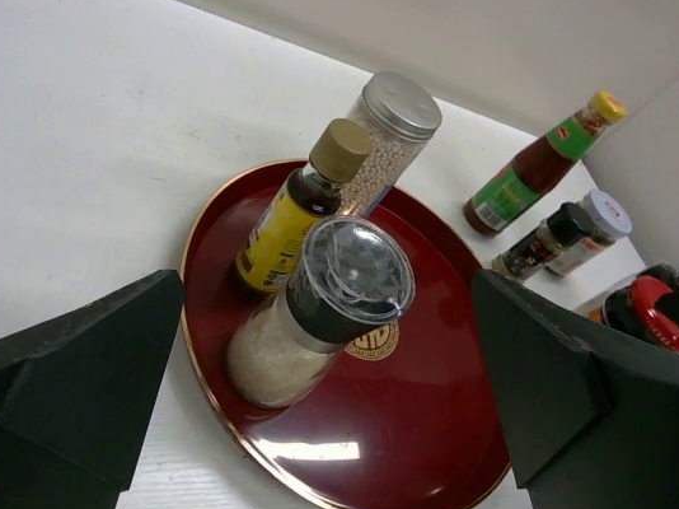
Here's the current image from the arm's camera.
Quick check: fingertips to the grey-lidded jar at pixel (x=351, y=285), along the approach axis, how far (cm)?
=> About 4.6 cm.
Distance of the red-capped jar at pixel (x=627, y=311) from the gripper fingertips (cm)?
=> About 33.0 cm.
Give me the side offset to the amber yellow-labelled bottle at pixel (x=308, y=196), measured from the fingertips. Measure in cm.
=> 1.4 cm left.
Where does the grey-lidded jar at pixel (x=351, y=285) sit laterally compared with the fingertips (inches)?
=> 0.4 in right.
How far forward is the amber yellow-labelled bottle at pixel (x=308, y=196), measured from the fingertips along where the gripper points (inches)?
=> About 4.6 in.
